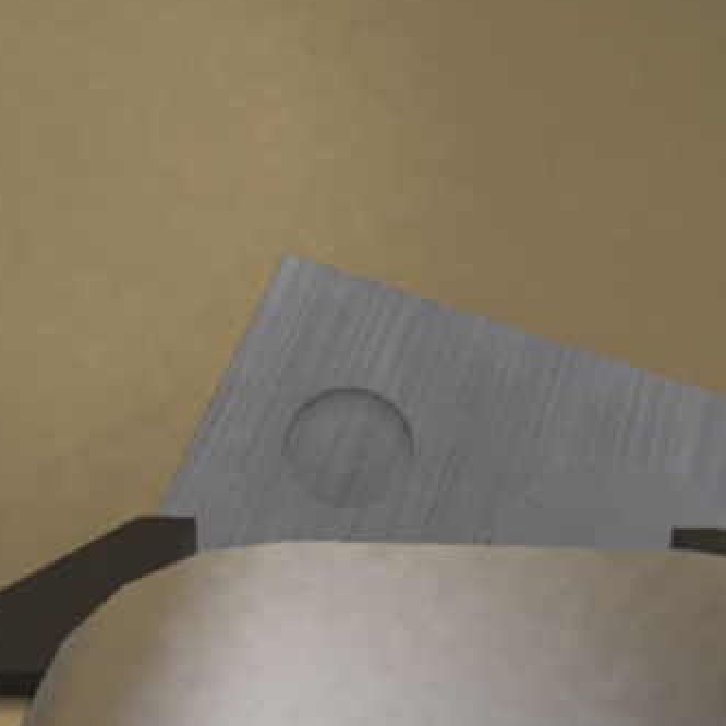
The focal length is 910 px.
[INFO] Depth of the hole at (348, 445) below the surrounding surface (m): 0.005
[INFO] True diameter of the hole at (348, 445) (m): 0.031
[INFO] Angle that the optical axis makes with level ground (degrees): 64
